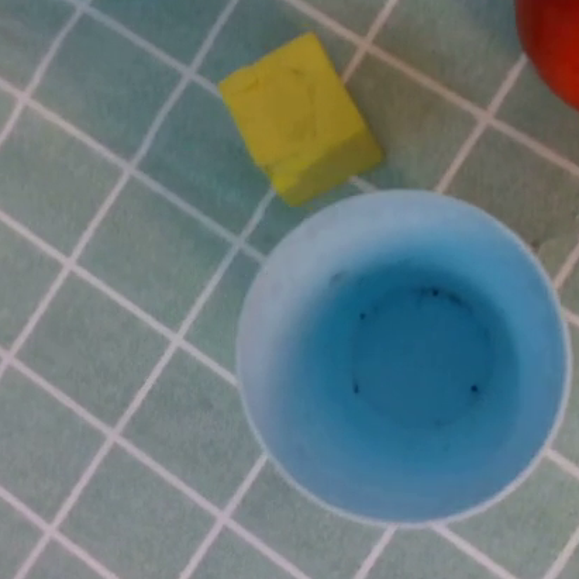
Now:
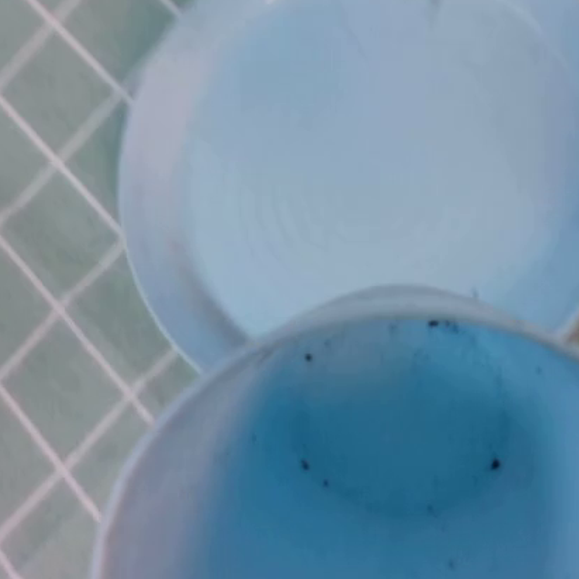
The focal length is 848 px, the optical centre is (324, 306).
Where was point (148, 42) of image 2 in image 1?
out of view
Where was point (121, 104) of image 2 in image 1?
out of view
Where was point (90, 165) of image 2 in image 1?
out of view
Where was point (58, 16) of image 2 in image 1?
out of view
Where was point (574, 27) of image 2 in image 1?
out of view
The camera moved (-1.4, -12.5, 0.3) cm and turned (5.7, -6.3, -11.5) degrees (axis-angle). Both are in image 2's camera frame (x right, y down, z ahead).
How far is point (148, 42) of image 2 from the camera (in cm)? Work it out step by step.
In image 1: out of view, so can't triangulate
Depth by eye ≈ 37.8 cm
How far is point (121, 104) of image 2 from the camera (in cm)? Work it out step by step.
In image 1: out of view, so can't triangulate
Depth by eye ≈ 37.5 cm
